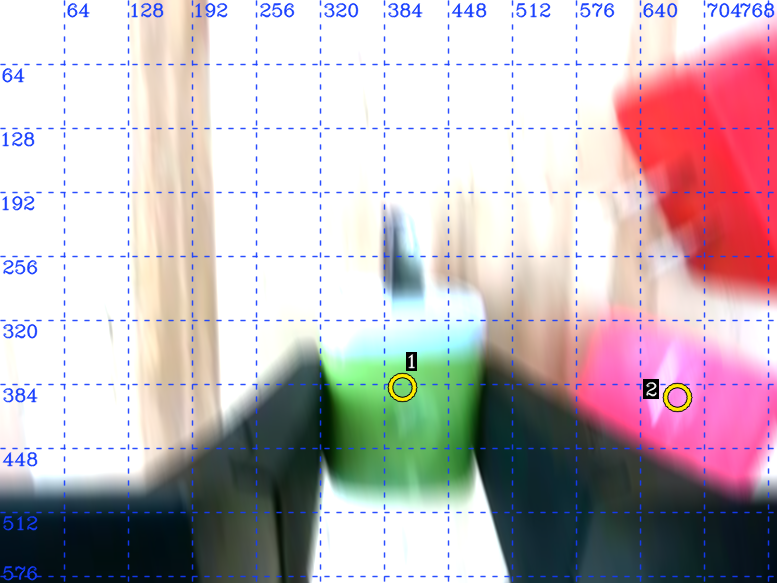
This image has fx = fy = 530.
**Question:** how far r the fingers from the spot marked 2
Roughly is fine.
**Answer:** About 51 mm.

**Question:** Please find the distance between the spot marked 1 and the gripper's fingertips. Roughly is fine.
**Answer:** Roughly 25 mm.

